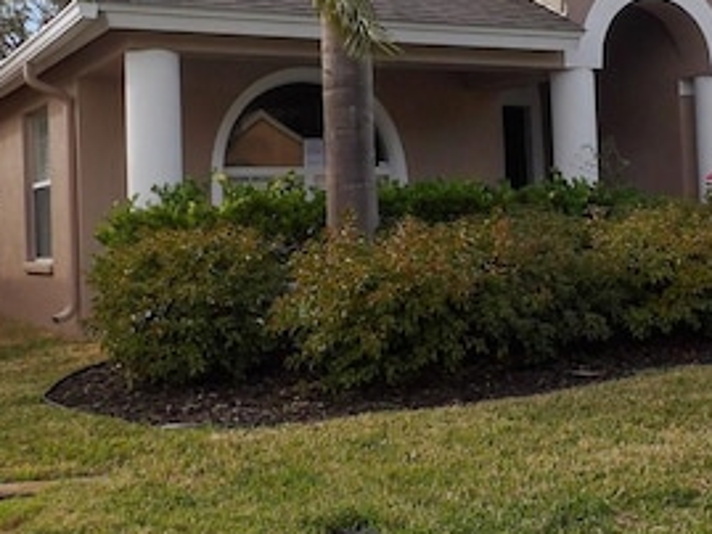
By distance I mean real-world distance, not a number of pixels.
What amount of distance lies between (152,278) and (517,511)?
13.9ft

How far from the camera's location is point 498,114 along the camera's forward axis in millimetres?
14386

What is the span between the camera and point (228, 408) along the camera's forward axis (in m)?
7.92

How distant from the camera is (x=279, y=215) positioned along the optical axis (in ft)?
31.6

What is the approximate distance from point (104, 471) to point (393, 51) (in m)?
4.04

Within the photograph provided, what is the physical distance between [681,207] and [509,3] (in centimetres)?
403

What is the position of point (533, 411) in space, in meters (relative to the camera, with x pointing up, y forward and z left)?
(-0.86, 7.07, -1.07)

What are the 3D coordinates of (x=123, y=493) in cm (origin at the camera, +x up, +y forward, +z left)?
(-105, 577, 107)

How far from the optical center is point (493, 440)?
20.9 ft

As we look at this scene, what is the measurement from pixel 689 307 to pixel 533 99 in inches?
258

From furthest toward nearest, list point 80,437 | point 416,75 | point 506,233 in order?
point 416,75 → point 506,233 → point 80,437

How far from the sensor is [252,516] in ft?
17.1

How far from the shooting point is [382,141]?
542 inches

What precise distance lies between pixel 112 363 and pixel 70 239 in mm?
3299

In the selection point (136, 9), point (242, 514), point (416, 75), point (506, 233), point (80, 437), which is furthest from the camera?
point (416, 75)

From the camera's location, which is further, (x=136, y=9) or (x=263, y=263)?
(x=136, y=9)

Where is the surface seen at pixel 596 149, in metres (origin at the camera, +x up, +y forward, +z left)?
(1.31, 12.82, -2.67)

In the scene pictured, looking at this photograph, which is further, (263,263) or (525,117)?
(525,117)

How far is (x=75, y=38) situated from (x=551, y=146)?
19.8ft

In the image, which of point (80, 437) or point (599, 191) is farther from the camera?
point (599, 191)

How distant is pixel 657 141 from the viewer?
573 inches

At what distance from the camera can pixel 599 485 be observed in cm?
531

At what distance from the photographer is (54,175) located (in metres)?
13.4
